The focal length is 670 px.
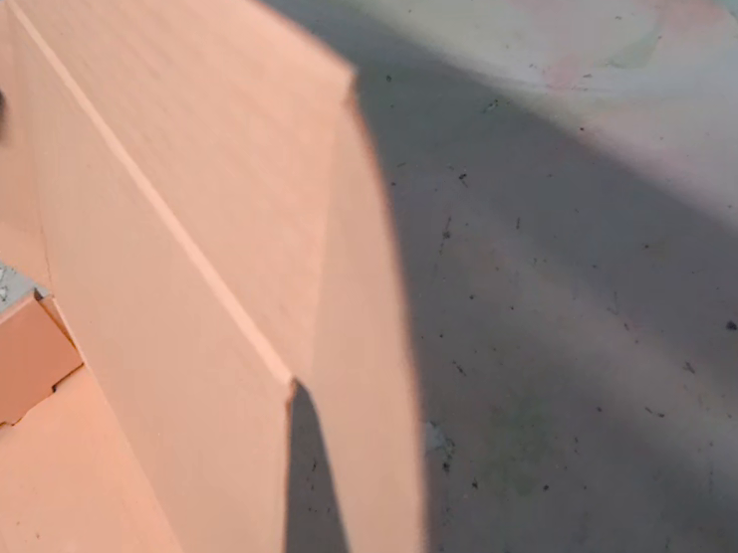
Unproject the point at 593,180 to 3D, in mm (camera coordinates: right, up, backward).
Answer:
(83, 36, -276)

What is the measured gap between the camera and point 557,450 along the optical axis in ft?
0.76

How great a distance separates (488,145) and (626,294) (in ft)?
0.26

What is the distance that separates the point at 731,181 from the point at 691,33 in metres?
0.07

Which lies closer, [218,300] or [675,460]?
[218,300]

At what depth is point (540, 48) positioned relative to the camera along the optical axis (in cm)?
31.1

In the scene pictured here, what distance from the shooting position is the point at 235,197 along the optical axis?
8.2 cm

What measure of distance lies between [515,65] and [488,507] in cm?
17.9

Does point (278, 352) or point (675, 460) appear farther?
point (675, 460)

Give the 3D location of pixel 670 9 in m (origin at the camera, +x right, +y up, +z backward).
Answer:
(0.129, 0.111, -0.314)

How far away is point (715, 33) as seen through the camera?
306 mm

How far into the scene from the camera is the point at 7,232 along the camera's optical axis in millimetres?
216

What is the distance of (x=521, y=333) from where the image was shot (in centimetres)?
25.0

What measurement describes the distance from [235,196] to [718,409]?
20.1 cm

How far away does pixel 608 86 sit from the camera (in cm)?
29.7

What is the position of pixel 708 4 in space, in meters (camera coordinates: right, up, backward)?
(0.144, 0.112, -0.314)

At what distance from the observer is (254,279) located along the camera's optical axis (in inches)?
3.33

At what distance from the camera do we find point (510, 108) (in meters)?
0.30

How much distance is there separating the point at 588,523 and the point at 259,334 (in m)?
0.17

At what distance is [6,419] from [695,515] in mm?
233
